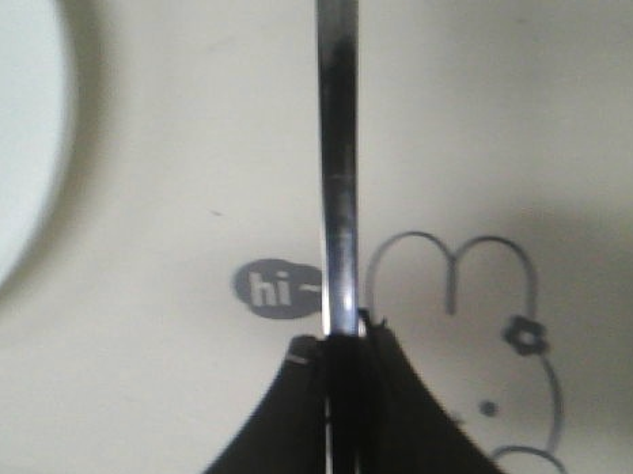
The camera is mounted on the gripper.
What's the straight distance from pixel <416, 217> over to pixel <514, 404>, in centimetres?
~6.0 centimetres
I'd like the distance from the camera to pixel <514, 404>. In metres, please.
~0.193 metres
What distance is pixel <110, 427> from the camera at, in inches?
~8.6 inches
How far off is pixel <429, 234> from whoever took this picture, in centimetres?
~19.7 centimetres
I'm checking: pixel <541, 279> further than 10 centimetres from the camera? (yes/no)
Yes
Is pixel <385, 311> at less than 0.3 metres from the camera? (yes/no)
Yes
